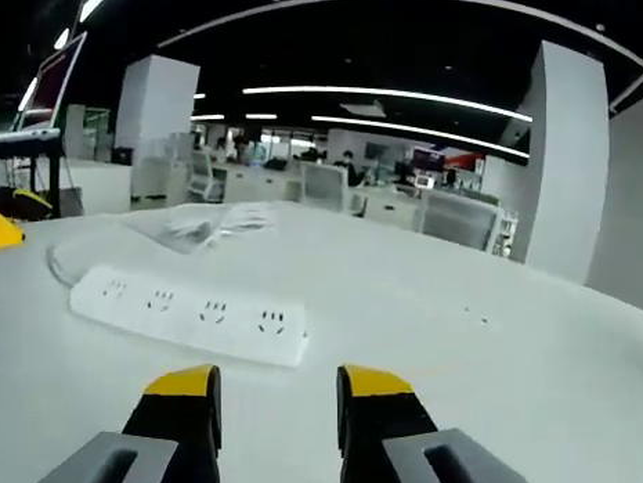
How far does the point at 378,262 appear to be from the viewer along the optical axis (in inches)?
19.95

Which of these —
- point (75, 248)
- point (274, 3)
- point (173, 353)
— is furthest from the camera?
point (274, 3)

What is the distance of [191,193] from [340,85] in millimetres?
2896

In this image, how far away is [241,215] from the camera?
0.515m

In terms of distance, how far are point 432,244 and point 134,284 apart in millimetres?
721

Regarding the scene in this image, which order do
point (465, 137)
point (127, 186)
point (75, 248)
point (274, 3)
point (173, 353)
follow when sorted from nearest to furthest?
point (173, 353) < point (75, 248) < point (127, 186) < point (274, 3) < point (465, 137)

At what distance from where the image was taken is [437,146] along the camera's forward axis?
4.775 metres

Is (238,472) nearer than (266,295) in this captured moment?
Yes

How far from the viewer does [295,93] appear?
459.5 cm

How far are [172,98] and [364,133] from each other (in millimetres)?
3247

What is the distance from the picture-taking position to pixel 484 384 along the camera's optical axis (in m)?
0.208

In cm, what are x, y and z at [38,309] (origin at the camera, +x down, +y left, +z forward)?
(6.3, 25.4, 16.7)

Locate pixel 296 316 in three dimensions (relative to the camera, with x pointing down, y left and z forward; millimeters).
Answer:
(58, 19, 223)

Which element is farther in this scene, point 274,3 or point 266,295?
point 274,3

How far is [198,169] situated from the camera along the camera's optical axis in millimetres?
3232

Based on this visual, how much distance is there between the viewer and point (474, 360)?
24.3 cm

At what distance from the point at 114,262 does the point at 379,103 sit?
16.774ft

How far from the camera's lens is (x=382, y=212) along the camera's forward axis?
7.454 feet

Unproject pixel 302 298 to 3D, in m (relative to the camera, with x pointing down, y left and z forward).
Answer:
(0.064, 0.021, 0.327)

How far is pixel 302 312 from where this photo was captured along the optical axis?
0.760 feet

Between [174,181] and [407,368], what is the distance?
3834 millimetres

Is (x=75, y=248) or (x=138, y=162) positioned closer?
(x=75, y=248)

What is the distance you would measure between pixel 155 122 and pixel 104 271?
14.839ft
